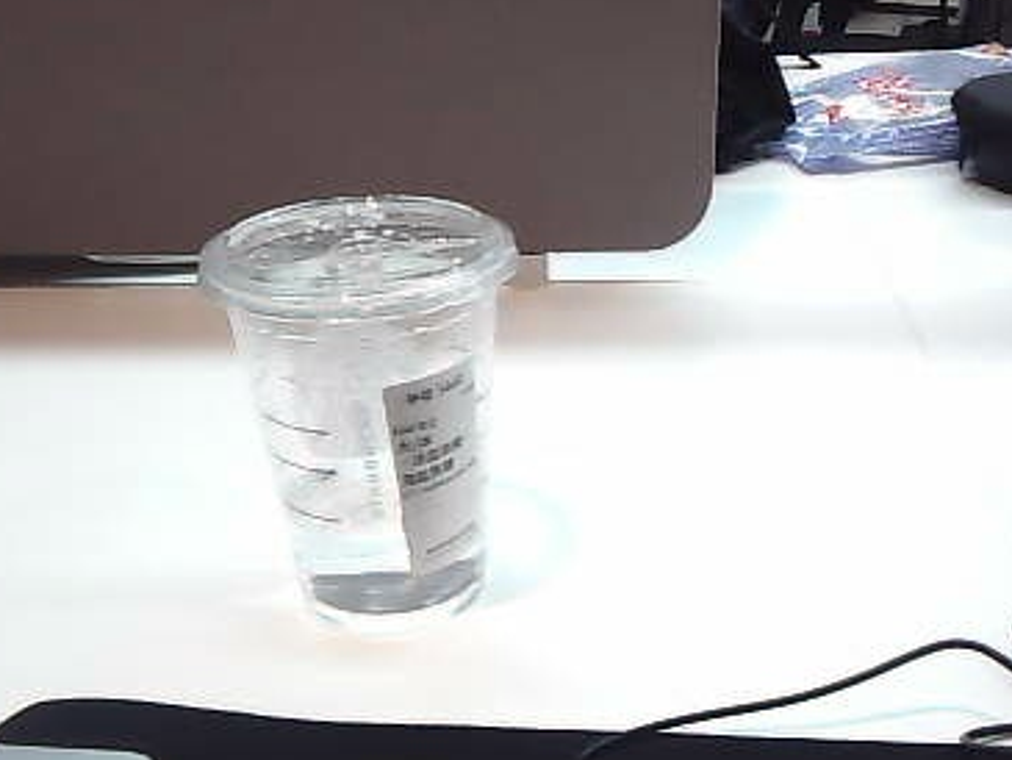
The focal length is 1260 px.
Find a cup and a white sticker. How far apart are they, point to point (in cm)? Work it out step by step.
Cup: at (361, 298), depth ~ 35.4 cm
White sticker: at (428, 409), depth ~ 37.9 cm
Gap across the image ~ 3.3 cm
Depth gap = 37.9 - 35.4 = 2.5 cm
Straight-line distance = sqrt(gap across the image**2 + depth gap**2) = sqrt(3.3**2 + 2.5**2) = 4.1 cm
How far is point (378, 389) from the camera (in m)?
0.37
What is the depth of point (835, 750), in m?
0.35
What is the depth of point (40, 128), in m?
0.69
